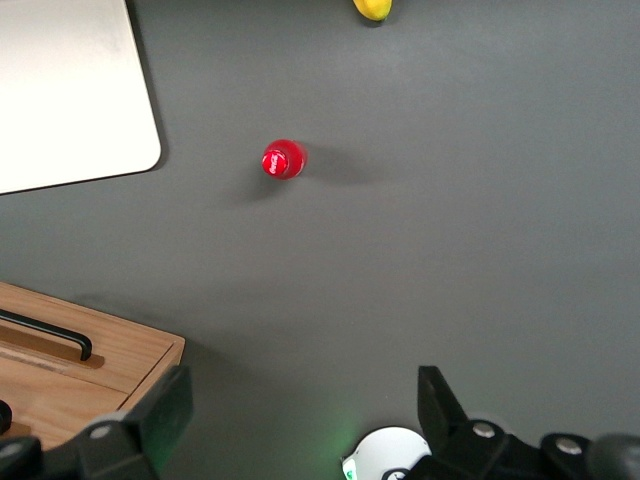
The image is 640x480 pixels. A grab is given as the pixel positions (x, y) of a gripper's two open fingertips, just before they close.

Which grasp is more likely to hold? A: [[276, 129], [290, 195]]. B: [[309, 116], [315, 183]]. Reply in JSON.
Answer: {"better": "A", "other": "misses"}

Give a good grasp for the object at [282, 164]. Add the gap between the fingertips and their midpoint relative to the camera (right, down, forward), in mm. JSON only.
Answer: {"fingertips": [[250, 151], [309, 166]], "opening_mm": 76, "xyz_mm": [-57, -104, 492]}

